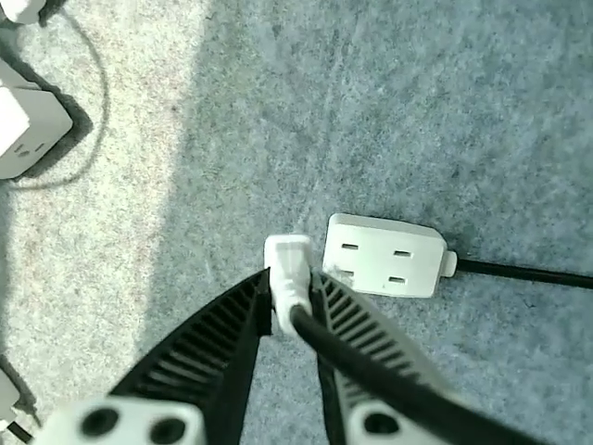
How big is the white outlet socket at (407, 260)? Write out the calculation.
Actual span ~ 5.9 cm
Endpoints: (324, 249), (455, 267)
Span in pixels = sqrt((455 - 324)**2 + (267 - 249)**2) = 132 px
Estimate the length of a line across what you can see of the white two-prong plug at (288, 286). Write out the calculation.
Actual span ~ 1.2 cm
Endpoints: (270, 286), (309, 286)
Span in pixels = 309 - 270 = 39 px
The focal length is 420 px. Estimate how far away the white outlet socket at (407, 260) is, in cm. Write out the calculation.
Depth = focal length * actual span / span in pixels = 420 * 5.9 / 132 = 18.8 cm
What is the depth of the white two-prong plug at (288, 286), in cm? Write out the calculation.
Depth = focal length * actual span / span in pixels = 420 * 1.2 / 39 = 12.9 cm
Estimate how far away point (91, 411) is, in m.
0.07
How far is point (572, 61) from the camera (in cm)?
16.5
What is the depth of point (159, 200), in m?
0.21
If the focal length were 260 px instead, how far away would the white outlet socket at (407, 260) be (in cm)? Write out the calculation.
Depth = focal length * actual span / span in pixels = 260 * 5.9 / 132 = 11.6 cm
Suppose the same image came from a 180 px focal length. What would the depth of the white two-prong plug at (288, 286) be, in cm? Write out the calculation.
Depth = focal length * actual span / span in pixels = 180 * 1.2 / 39 = 5.5 cm
